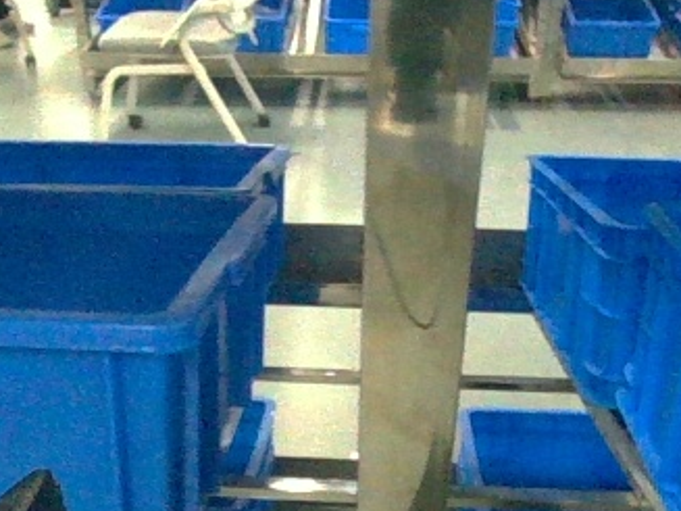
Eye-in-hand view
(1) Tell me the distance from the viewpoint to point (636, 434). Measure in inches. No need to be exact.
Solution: 23in.
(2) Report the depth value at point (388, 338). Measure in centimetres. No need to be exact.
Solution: Roughly 30cm.
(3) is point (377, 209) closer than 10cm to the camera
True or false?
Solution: false
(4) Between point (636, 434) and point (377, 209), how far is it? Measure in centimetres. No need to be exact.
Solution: Straight line: 40cm.
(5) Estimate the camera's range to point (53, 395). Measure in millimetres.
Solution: 418mm from the camera.
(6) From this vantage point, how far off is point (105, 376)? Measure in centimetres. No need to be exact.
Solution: Its depth is about 41cm.
